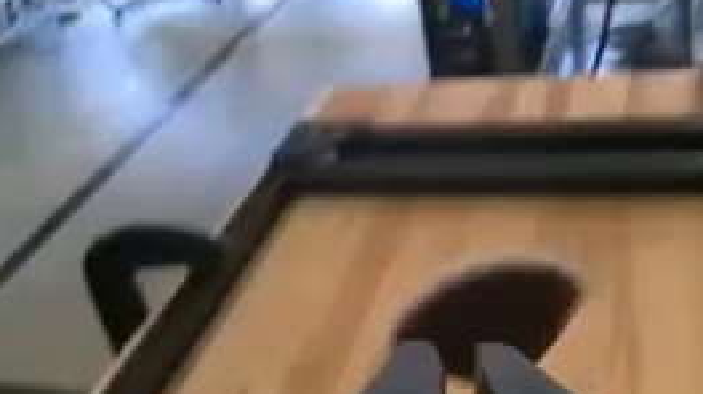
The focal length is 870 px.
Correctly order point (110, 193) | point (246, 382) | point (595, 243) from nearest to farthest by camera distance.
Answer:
point (246, 382) < point (595, 243) < point (110, 193)

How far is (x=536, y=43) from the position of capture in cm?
216.0

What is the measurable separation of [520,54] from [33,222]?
1.495 m

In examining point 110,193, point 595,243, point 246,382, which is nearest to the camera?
point 246,382

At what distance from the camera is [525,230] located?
53.9cm

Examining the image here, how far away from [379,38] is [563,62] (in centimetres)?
117.7

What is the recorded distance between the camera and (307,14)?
3.697 m

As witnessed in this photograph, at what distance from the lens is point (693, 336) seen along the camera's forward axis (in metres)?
0.427

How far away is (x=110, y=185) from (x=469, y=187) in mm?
2242

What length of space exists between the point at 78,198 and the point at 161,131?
1.436ft

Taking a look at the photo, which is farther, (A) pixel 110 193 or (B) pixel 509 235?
(A) pixel 110 193

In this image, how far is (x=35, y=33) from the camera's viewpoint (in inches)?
166.32

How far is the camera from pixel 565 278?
0.995 ft

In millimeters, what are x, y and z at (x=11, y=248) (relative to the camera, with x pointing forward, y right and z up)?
(2451, -952, -148)

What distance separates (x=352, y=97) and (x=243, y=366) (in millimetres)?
336

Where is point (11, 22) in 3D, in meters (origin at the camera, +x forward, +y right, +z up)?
(4.163, -1.600, 0.821)

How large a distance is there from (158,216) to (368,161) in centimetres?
190.0

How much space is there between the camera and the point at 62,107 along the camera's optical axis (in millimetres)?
3318

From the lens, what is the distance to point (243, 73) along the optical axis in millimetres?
3292

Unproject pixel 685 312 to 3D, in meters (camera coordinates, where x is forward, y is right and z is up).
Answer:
(0.444, 0.176, -0.061)

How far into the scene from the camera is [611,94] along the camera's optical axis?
0.659 metres
